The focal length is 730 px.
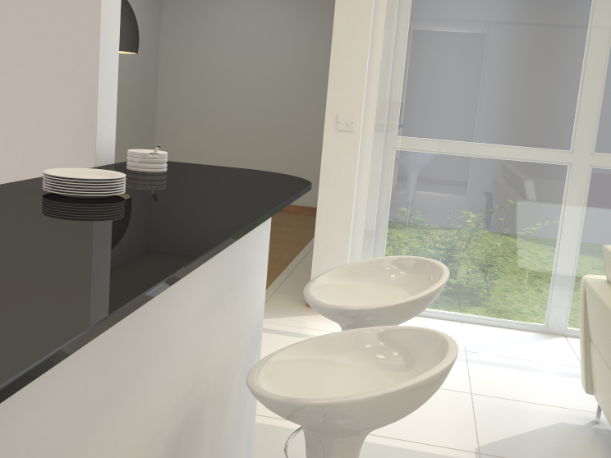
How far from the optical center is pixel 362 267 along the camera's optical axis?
2495mm

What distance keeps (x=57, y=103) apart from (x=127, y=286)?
1603 millimetres

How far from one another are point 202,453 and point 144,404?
530 mm

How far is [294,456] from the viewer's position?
3095 mm

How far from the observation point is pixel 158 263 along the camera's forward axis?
1.20 m

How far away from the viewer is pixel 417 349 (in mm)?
1683

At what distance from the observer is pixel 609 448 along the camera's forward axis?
3.49 m

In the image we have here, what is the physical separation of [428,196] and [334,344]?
139 inches

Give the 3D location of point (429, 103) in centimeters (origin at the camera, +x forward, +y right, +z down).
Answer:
(508, 86, -87)

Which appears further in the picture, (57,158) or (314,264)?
(314,264)

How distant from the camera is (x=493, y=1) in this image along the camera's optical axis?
4905 mm

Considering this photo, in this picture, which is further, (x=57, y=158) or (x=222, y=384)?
(x=57, y=158)

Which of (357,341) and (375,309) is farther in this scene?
(375,309)

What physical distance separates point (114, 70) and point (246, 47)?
6.98m

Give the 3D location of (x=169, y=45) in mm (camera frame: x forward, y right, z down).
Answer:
(9439, -1787, -2415)

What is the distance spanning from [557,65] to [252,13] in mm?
5155

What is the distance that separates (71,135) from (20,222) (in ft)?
3.57

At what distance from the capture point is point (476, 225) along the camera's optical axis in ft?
16.9

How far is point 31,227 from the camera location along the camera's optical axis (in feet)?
4.57

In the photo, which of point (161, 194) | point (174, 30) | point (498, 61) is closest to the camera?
point (161, 194)

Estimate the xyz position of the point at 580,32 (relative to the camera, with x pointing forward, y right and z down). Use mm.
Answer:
(4851, 1791, -1286)

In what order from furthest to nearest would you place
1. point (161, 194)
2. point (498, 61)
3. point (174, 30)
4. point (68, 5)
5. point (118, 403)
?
point (174, 30) > point (498, 61) > point (68, 5) > point (161, 194) > point (118, 403)

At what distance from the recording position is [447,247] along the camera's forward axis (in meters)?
5.22
